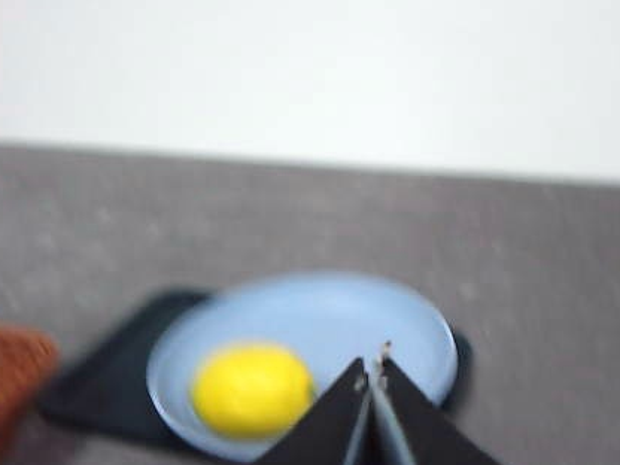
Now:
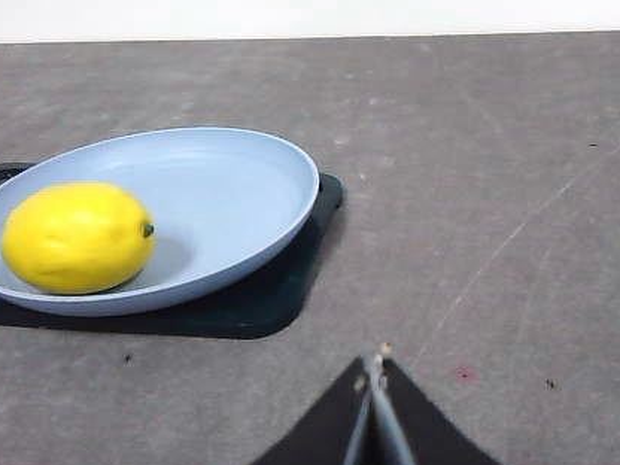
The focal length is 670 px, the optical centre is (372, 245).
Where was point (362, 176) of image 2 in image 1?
[487, 334]
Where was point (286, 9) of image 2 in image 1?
[420, 144]
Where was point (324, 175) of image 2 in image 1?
[456, 338]
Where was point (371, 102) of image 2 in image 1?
[496, 250]
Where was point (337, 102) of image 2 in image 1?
[464, 246]
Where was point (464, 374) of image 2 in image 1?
out of view
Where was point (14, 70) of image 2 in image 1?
[180, 184]
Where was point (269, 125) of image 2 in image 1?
[401, 267]
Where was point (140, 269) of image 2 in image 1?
hidden
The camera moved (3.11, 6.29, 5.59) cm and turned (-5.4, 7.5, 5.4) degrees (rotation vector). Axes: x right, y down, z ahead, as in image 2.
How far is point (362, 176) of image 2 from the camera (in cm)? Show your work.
In image 1: (487, 334)
Lens distortion: small
With the camera's turn undone = (487, 334) rotated by (5.4, -7.5, -5.4) degrees = (402, 263)
Parallax in y = 263 - 176 = 87 px
Pixels from centre = 263 - 245 = 18 px
Depth = (focal length · move down - pixels from centre · move ahead) / parallax = (670 · 6.29 - 18 · 5.59) / 87 = (4214.3 - 100.62) / 87 = 4113.68 / 87 = 47.3 cm
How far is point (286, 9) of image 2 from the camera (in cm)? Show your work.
In image 1: (420, 144)
Lens distortion: small
With the camera's turn undone = (420, 144) rotated by (5.4, -7.5, -5.4) degrees = (319, 78)
Parallax in y = 78 - 9 = 69 px
Pixels from centre = 78 - 245 = -167 px
Depth = (focal length · move down - pixels from centre · move ahead) / parallax = (670 · 6.29 - (-167) · 5.59) / 69 = (4214.3 - (-933.53)) / 69 = 5147.83 / 69 = 74.6 cm
